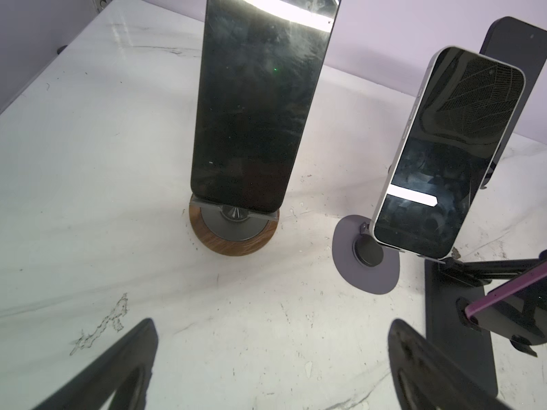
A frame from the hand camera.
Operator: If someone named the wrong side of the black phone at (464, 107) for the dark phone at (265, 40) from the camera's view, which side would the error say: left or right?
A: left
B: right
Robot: B
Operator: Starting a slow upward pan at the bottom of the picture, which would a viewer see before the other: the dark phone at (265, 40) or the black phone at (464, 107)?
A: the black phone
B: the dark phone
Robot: A
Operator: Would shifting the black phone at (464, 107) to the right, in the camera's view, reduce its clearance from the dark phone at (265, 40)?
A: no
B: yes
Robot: A
